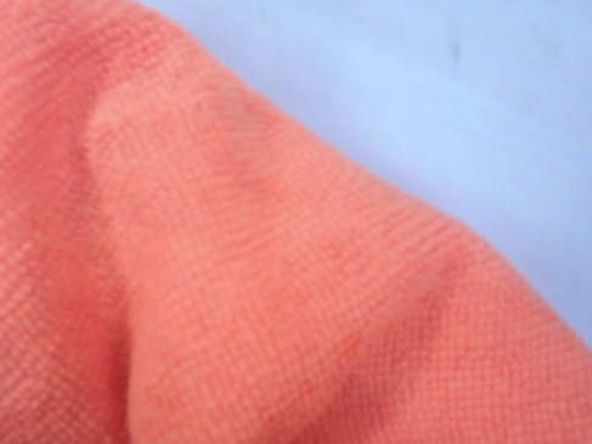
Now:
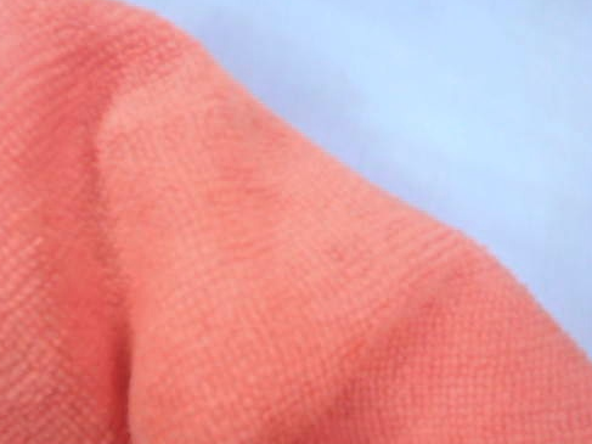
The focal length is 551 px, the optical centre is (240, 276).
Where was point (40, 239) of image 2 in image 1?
moved
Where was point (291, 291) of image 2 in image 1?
moved
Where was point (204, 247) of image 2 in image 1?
moved
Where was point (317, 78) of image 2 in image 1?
out of view
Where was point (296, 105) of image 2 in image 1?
out of view
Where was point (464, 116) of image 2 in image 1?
out of view
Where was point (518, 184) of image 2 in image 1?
out of view
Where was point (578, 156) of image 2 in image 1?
out of view
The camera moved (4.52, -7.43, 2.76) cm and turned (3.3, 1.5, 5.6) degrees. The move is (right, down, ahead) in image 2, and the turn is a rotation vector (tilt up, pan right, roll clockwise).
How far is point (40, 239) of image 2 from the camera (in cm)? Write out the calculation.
Same point in image 1: it moved, so can't triangulate
Estimated depth ~ 9.6 cm
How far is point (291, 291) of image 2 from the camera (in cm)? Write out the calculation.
Same point in image 1: it moved, so can't triangulate
Estimated depth ~ 9.6 cm
